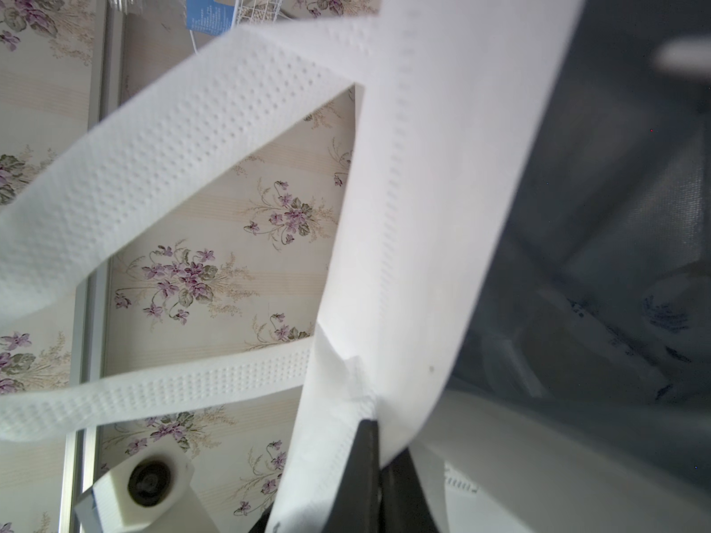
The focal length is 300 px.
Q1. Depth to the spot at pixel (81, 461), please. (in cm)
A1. I'd estimate 40 centimetres.

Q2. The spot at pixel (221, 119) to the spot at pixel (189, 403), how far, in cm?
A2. Roughly 10 centimetres in a straight line.

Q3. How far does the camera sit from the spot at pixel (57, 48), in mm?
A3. It's about 435 millimetres away.

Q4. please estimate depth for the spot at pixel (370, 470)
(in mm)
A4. Looks like 73 millimetres.

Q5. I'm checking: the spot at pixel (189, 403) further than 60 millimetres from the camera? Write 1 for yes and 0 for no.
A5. 1

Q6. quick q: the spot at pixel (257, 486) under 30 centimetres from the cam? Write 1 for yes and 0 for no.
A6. 0

